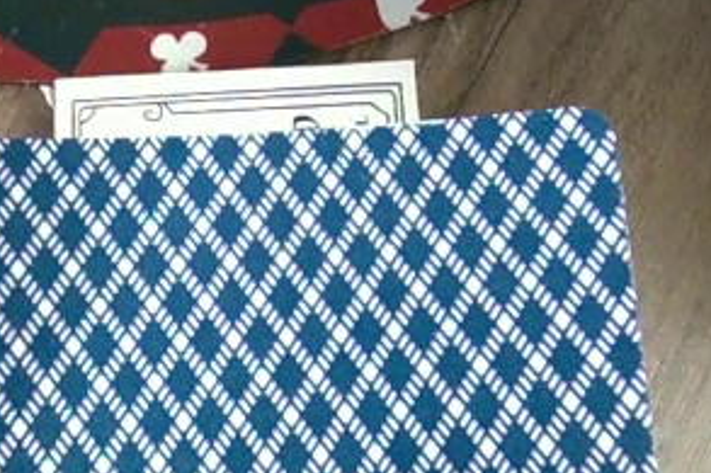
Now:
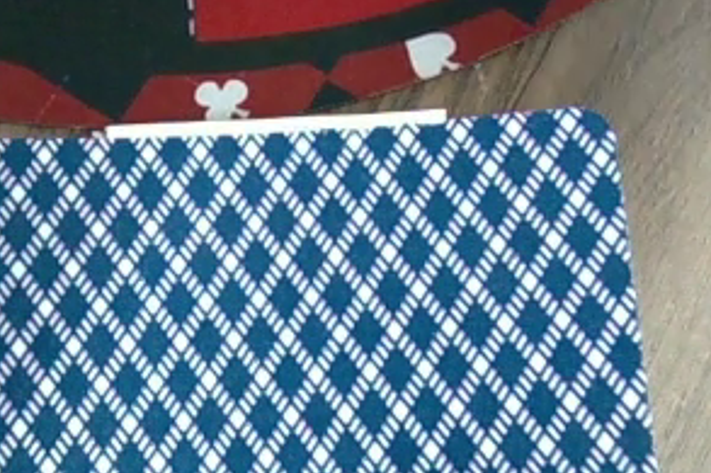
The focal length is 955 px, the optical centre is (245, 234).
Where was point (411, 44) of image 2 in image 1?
out of view
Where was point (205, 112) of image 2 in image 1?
[161, 65]
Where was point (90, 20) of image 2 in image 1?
out of view
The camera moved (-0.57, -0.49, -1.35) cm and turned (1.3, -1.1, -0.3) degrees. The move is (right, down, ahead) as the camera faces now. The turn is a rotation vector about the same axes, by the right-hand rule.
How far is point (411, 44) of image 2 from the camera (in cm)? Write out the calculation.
Same point in image 1: out of view, so can't triangulate
Depth by eye: about 26.5 cm
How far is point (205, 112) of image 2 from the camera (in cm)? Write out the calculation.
Same point in image 1: (161, 65)
Lens distortion: small
With the camera's turn undone = (161, 65) rotated by (-1.3, 1.1, 0.3) degrees = (181, 87)
Shift in y = 87 - 112 = -25 px
Pixels from centre = 87 - 234 = -147 px
Depth = (focal length * move down - pixels from centre * move ahead) / shift = (955 * (-0.49) - (-147) * (-1.35)) / (-25) = (-467.95 - 198.45) / (-25) = -666.4 / (-25) = 26.7 cm
